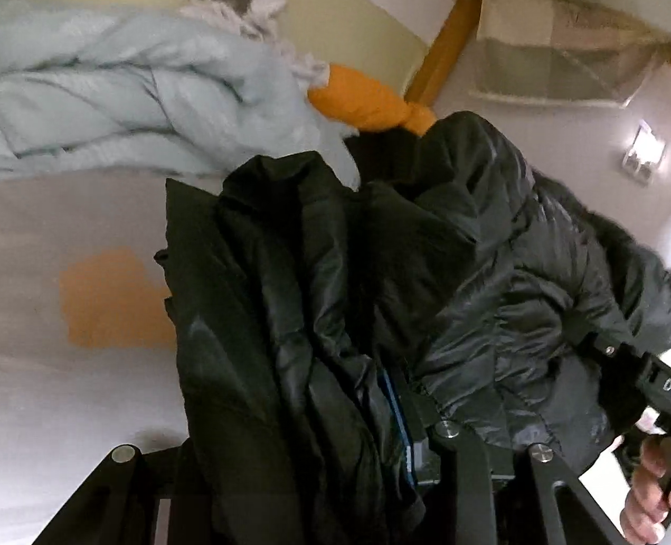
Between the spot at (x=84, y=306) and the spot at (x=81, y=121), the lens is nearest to the spot at (x=84, y=306).
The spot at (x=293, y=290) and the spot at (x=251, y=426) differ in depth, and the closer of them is the spot at (x=251, y=426).
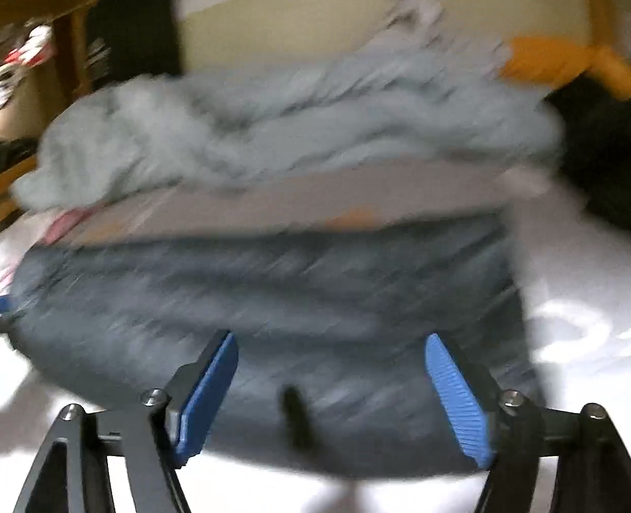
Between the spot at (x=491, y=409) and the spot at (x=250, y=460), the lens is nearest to the spot at (x=491, y=409).
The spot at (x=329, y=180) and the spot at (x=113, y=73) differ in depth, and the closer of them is the spot at (x=329, y=180).
